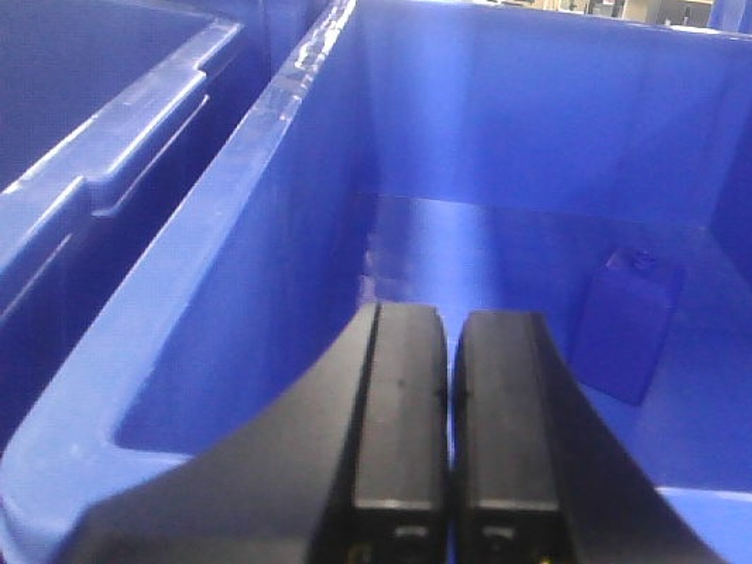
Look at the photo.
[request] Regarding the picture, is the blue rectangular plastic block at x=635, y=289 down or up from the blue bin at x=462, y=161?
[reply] down
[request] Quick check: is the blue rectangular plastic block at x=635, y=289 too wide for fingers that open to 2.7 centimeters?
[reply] Yes.
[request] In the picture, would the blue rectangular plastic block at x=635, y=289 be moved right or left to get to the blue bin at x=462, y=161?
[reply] left
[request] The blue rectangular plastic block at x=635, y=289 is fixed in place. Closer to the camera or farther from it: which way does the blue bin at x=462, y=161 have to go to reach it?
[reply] closer
